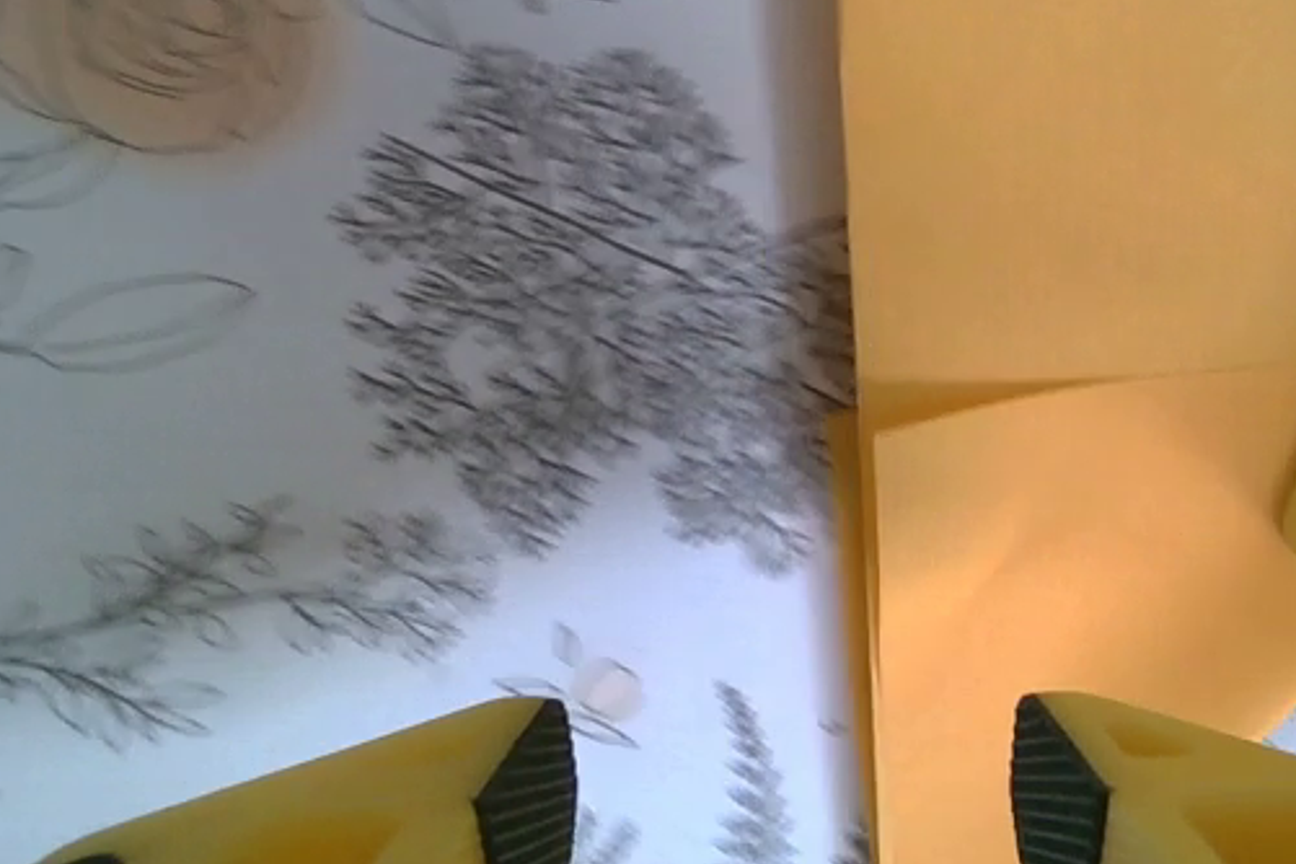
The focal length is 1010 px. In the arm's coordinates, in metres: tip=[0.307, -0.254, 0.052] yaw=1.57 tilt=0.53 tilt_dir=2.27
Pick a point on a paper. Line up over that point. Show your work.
Paper: at (1217, 55)
Spot straight below the gripper: (665, 605)
Offset right in the image ≈ 0.074 m
Offset up in the image ≈ 0.071 m
Image right, in the arm's axes = (cos(yaw), sin(yaw)) = (cos(1.57), sin(1.57)) = (0.001, 1.000)
Image up, in the arm's axes = (-sin(yaw), cos(yaw)) = (-1.000, 0.001)
Move = offset right × image right + offset up × image up = 0.074 × (0.001, 1.000) + 0.071 × (-1.000, 0.001) = (-0.071, 0.074) m
Goal = tip + move = (0.307, -0.254) + (-0.071, 0.074) = (0.236, -0.180) m
Length of the move = √((-0.071)² + 0.074²) = 0.103 m
Lined up before moving (within 0.02 m)? 0.103 ≥ 0.02, so no
